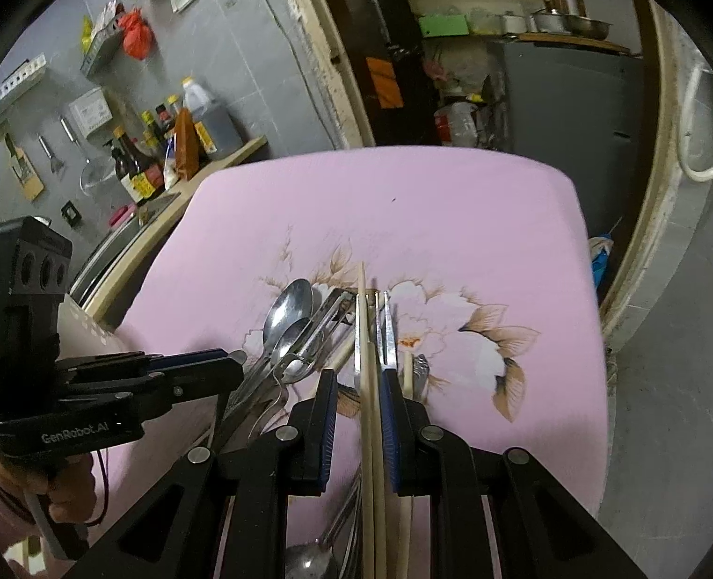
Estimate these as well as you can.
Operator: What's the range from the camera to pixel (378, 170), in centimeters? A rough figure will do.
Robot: 28 cm or so.
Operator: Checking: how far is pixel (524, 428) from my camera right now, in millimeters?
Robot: Maybe 108 mm.
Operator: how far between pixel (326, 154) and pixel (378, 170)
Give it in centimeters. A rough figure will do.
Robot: Best guess: 8 cm.
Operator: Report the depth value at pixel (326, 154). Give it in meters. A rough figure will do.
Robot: The depth is 0.31 m.
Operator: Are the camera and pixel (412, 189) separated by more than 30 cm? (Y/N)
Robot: N
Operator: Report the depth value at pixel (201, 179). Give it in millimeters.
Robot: Roughly 551 mm from the viewpoint.
